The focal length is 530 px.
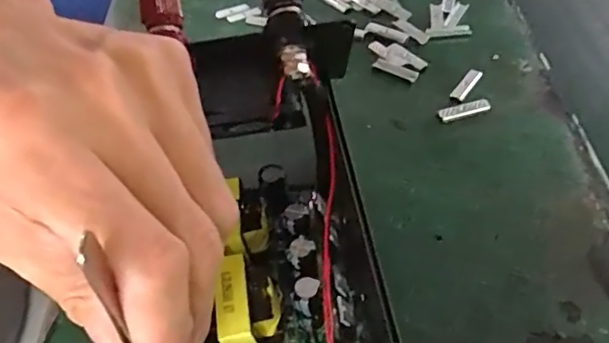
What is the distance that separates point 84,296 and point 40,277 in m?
0.015

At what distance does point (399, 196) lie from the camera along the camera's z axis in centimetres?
27.7

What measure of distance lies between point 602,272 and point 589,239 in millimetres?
17

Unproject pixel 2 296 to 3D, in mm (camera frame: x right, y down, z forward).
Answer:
(-208, 86, 368)

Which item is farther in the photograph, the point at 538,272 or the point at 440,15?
the point at 440,15

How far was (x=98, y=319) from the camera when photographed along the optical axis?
0.153 meters

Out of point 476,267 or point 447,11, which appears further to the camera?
point 447,11

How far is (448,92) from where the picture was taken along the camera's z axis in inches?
12.58

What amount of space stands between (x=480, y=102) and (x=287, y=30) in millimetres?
156

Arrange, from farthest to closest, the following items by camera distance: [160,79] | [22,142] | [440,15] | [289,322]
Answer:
[440,15], [289,322], [160,79], [22,142]

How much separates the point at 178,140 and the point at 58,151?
0.122 ft

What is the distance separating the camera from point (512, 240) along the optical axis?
0.837 feet

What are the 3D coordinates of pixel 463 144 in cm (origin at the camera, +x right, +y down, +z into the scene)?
(8.9, -1.5, 29.7)

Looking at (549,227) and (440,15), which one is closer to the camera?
(549,227)

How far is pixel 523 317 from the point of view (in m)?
0.231

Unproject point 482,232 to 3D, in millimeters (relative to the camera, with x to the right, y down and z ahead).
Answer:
(88, 30, 260)

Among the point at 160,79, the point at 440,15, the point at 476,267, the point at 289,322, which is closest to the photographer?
the point at 160,79

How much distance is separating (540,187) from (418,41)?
0.446 ft

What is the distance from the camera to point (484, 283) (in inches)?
9.59

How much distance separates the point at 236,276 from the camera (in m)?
0.208

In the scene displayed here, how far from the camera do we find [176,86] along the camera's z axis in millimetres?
159

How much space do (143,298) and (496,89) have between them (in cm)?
25.9

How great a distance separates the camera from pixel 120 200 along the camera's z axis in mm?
128
